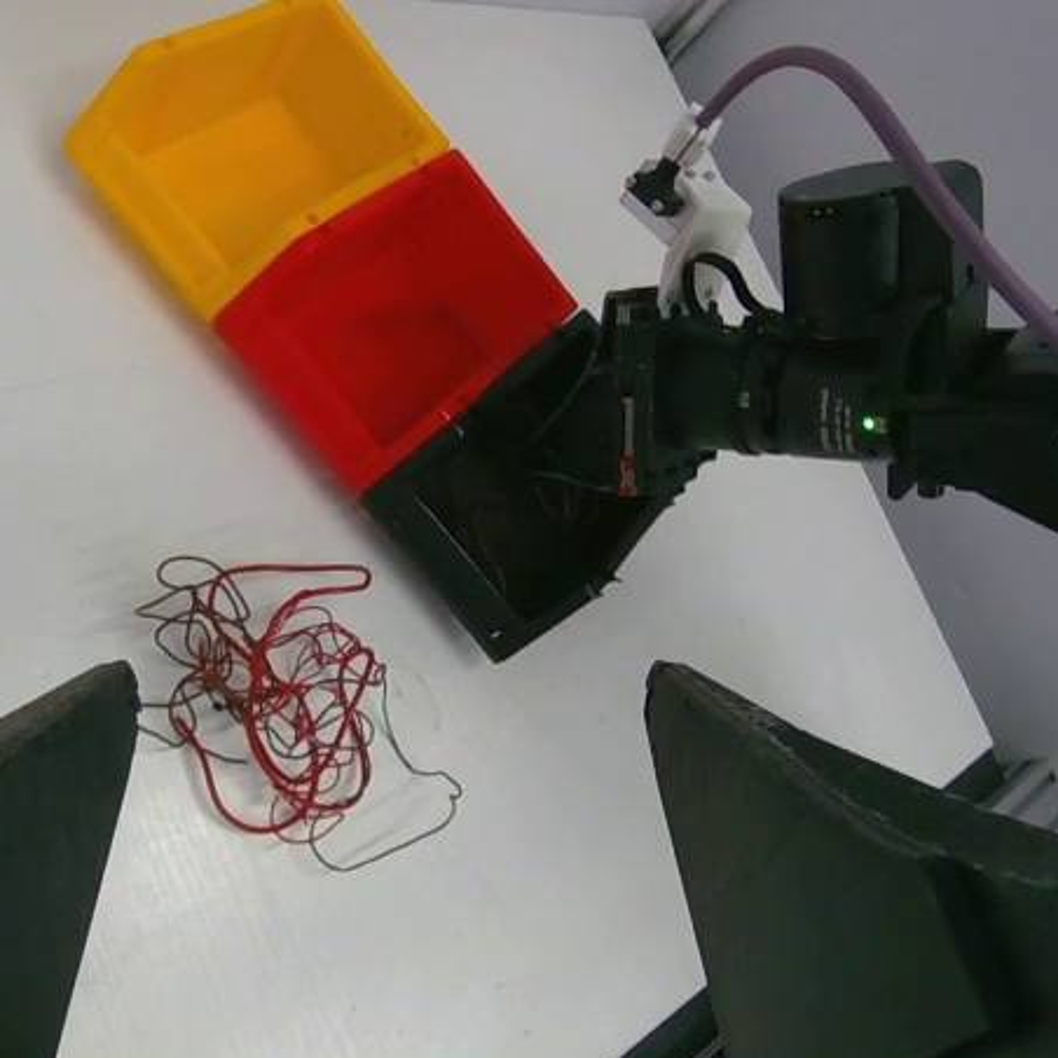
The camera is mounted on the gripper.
(1) Is the red open-top plastic bin near [380, 326] under 300 millimeters wide?
a. Yes b. No
Solution: a.
(2) To head to the yellow open-top plastic bin near [244, 127], should the red open-top plastic bin near [380, 326] move down or up in the image?
a. down b. up
Solution: b.
